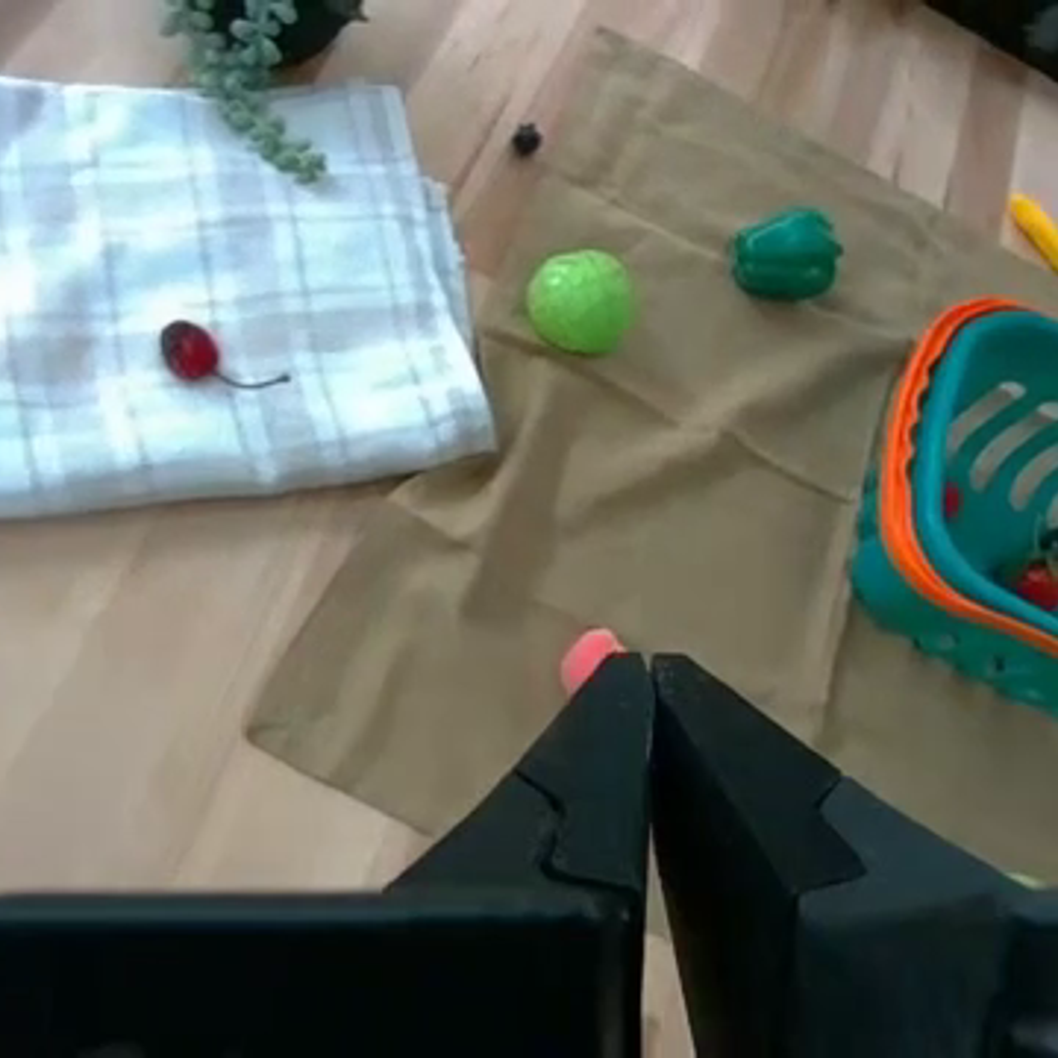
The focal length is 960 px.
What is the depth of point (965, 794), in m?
0.46
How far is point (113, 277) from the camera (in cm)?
38.8
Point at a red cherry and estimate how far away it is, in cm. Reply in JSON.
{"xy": [189, 342], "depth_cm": 37.8}
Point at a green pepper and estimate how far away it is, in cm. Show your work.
Location: (783, 251)
Edge pixels: (738, 281), (834, 238)
Size in the image = √((834 - 738)² + (281 - 238)²) = 105 px
Physical size ≈ 5.3 cm
Depth = focal length × physical size / size in the image = 960 × 5.3 / 105 = 48.5 cm
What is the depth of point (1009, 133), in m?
0.64
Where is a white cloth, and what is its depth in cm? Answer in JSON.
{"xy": [51, 218], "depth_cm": 38.8}
